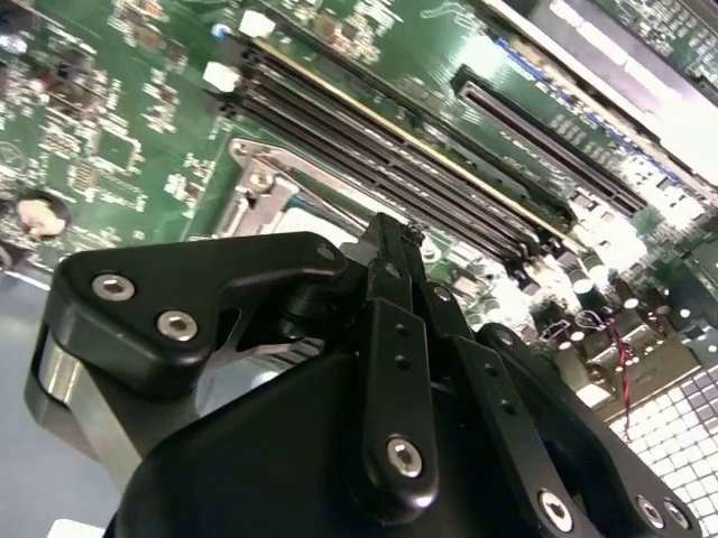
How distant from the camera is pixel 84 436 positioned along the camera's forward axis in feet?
0.25

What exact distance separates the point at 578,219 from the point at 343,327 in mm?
120

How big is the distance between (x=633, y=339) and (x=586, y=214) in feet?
0.23

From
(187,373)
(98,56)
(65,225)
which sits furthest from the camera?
(65,225)

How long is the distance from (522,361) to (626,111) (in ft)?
0.20

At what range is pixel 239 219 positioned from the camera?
0.634 feet

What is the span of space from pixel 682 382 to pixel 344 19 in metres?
0.20

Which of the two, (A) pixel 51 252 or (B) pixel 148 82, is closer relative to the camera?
(B) pixel 148 82

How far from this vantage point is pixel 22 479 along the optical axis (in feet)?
0.99

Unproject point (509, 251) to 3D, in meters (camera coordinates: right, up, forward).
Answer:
(0.068, 0.007, 0.198)

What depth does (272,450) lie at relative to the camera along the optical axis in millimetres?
63

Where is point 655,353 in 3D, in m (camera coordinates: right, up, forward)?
(0.142, -0.041, 0.209)

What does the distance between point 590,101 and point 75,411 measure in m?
0.11

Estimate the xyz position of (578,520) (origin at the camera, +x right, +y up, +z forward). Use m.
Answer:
(0.033, -0.038, 0.065)

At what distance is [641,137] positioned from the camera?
0.10 metres

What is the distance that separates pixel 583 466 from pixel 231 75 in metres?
0.15

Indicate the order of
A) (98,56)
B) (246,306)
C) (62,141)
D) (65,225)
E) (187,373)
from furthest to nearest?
(65,225), (62,141), (98,56), (246,306), (187,373)

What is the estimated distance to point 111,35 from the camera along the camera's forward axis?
0.16 metres

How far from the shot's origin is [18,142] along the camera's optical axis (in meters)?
0.18

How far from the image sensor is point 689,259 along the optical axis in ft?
0.64

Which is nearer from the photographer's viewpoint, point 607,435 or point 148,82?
point 607,435

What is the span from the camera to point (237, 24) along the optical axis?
14.8 centimetres

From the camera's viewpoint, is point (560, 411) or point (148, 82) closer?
point (560, 411)
